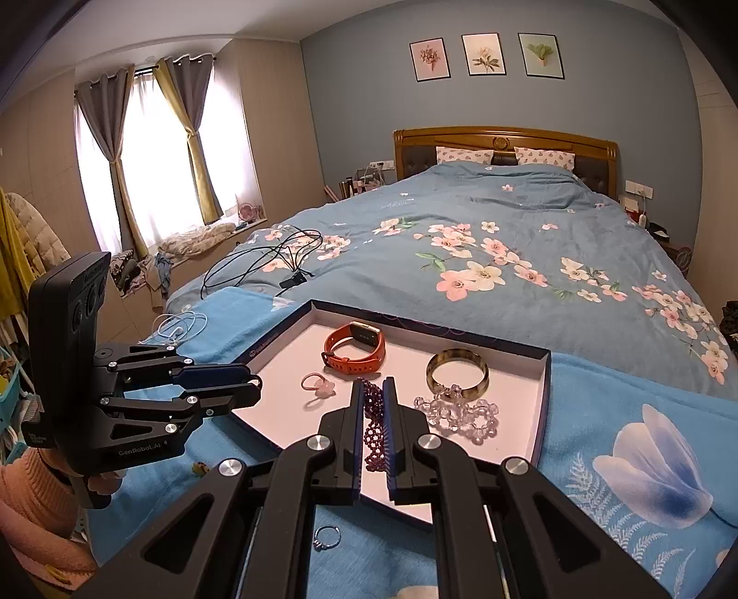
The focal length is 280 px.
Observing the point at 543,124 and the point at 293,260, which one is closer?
the point at 293,260

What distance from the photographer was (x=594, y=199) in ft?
3.78

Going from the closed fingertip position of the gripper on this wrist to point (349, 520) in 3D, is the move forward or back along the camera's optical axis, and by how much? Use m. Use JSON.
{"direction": "forward", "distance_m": 0.035}

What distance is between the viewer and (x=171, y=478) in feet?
0.62

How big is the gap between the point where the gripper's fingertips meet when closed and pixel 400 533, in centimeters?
11.3

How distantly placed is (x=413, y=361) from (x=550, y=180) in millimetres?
1677

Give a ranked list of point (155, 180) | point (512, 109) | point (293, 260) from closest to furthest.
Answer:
point (293, 260), point (512, 109), point (155, 180)

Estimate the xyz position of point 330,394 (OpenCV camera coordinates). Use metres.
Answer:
(-0.039, 0.074, 0.271)

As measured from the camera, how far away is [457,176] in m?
1.60

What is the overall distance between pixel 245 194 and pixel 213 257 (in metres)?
0.77

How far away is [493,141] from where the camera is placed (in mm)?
1622

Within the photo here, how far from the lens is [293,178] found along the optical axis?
2.44 metres

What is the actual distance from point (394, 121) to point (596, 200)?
5.671ft

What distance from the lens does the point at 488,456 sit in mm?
189

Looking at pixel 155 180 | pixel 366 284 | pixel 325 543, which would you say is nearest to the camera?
pixel 325 543

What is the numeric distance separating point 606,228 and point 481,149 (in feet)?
4.07

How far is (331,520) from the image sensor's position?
0.541ft

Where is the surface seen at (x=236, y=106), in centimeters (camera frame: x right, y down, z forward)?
(-116.9, -186.2, 174.2)

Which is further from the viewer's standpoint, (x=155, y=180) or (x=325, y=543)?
(x=155, y=180)

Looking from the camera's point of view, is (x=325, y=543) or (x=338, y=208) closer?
(x=325, y=543)

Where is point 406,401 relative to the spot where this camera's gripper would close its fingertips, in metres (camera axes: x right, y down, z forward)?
(0.032, 0.039, 0.121)

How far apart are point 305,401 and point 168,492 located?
0.568 feet

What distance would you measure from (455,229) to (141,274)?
209.0 cm

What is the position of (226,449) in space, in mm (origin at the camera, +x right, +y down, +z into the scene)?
(-137, 123, 223)

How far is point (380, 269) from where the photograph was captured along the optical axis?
1.924 ft

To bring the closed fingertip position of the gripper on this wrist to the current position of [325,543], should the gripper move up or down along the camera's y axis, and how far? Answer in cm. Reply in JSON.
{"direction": "down", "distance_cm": 11.9}

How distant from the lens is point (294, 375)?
29.8cm
